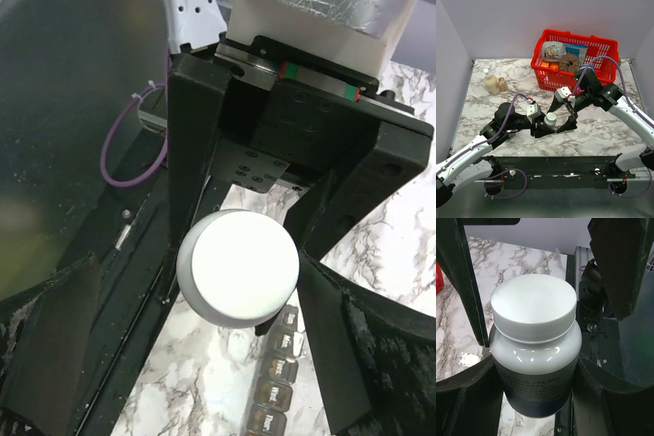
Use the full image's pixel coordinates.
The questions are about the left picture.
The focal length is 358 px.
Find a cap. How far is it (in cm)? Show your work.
Location: (238, 266)
Edge pixels: (178, 254), (296, 284)
Apparent span = √((296 − 178)² + (284 − 254)²) = 122 px
True span ≈ 4.5 cm
Depth = focal length × true span ÷ apparent span = 358 × 4.5 ÷ 122 = 13.2 cm
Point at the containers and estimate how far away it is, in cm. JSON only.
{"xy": [275, 381], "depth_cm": 38.9}
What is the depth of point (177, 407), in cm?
40.0
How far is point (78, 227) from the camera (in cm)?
48.0
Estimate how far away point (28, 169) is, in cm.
51.6
